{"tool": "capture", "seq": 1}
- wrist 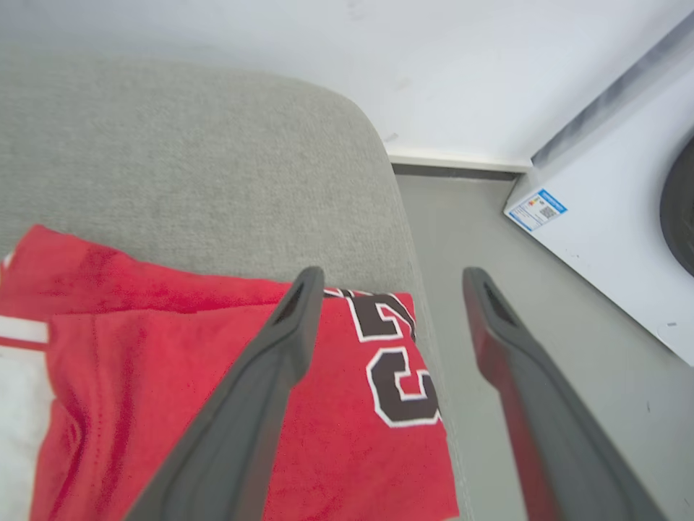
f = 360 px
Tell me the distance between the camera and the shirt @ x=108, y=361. 19.5 centimetres
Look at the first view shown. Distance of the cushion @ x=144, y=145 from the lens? 27.2 centimetres
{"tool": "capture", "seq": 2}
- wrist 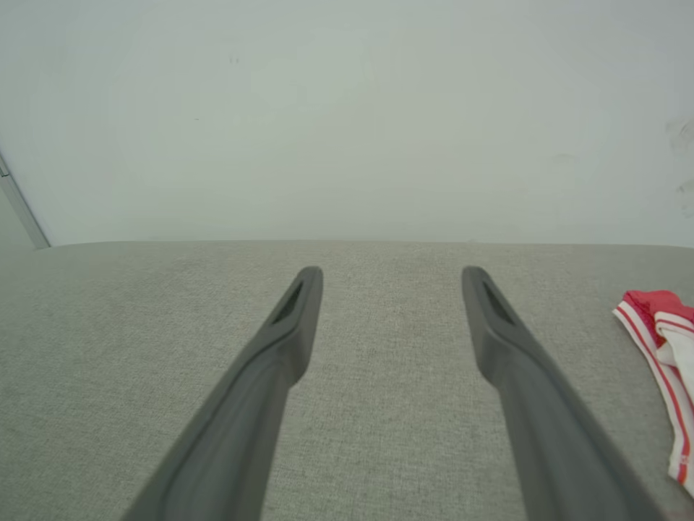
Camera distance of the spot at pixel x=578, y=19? 44.7 centimetres
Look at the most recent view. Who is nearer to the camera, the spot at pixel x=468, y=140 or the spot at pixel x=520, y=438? The spot at pixel x=520, y=438
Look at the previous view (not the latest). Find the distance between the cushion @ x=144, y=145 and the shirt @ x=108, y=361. 15.8 centimetres
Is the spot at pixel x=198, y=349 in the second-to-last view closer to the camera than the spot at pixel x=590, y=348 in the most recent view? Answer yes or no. Yes
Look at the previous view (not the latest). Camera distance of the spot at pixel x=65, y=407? 18.4 centimetres
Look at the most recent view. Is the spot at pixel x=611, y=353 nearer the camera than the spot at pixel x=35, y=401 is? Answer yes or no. Yes
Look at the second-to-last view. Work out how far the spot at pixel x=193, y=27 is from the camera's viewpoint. 40.7 centimetres
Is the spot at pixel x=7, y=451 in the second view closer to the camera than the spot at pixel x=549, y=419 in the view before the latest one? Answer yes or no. No
